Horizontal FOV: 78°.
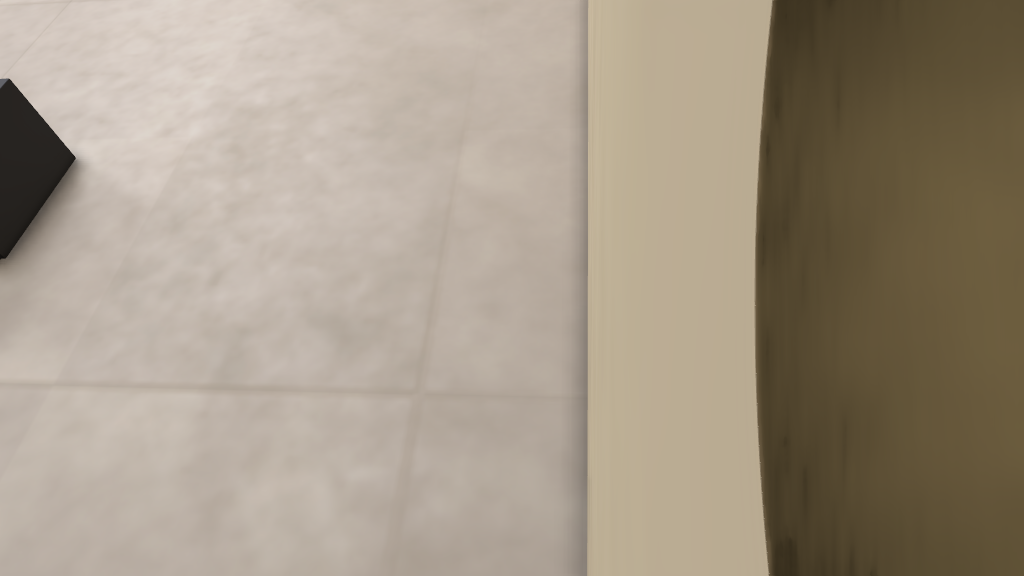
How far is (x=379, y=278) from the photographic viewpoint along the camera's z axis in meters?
1.089

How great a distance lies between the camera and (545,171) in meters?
1.210

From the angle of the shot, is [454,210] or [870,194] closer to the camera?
[870,194]

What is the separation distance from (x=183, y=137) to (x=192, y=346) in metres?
0.570

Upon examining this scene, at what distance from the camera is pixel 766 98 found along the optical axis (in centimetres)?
23.0

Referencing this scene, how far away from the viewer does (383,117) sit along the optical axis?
135.3 centimetres

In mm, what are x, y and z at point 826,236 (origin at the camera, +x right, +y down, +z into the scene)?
(85, -14, 172)

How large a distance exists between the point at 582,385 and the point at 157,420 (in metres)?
0.644

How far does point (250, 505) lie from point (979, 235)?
0.931 metres

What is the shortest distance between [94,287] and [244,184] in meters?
0.323

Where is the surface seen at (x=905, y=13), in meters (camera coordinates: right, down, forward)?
(0.081, -0.056, 0.130)

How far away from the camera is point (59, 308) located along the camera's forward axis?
43.80 inches

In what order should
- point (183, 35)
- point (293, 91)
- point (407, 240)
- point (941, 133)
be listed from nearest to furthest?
1. point (941, 133)
2. point (407, 240)
3. point (293, 91)
4. point (183, 35)

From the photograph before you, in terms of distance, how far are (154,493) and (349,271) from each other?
1.445 ft

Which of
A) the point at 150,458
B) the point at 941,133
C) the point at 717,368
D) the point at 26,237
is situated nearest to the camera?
the point at 717,368

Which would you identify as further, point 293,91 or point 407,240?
point 293,91

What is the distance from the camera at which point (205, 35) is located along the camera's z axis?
1618 mm

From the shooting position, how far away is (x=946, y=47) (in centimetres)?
11.5

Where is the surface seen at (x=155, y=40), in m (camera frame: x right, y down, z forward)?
(-0.912, -0.633, 1.625)

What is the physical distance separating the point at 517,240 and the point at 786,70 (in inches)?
35.79

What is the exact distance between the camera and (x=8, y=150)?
1202 mm

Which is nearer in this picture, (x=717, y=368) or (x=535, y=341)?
(x=717, y=368)

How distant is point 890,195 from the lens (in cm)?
13.6
